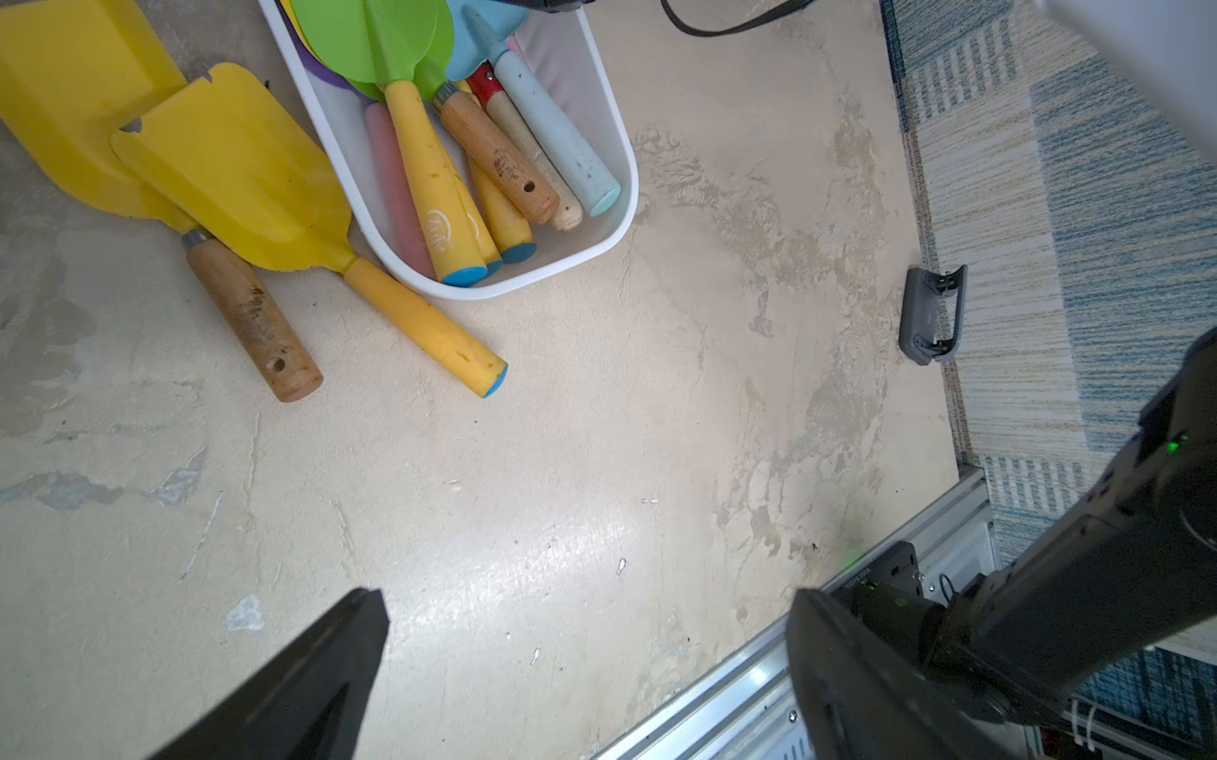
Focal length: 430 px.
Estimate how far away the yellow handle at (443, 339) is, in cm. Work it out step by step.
Real size ≈ 10.1 cm
Edges: (350, 266), (499, 384)
Size in the image = √((499 − 350)² + (384 − 266)²) = 190 px
Distance from the camera = focal length × real size ÷ size in the image = 430 × 10.1 ÷ 190 = 22.9 cm
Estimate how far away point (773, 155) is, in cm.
42.4
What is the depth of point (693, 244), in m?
0.367
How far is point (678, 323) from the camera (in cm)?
35.4
